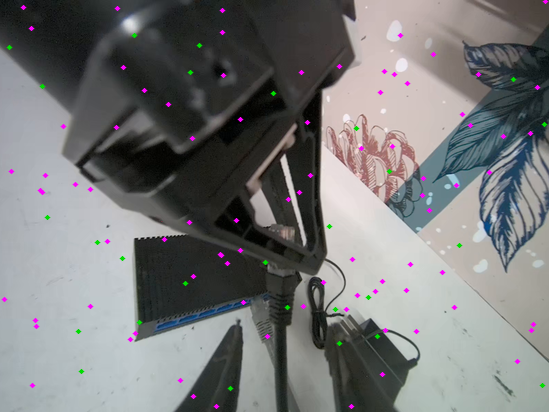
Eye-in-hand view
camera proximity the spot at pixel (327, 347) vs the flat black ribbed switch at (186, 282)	the spot at pixel (327, 347)
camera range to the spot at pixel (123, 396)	154 mm
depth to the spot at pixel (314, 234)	108 mm
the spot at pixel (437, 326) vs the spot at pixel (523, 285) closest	the spot at pixel (437, 326)
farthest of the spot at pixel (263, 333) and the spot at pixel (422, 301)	the spot at pixel (422, 301)
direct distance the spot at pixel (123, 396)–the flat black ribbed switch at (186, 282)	72 mm
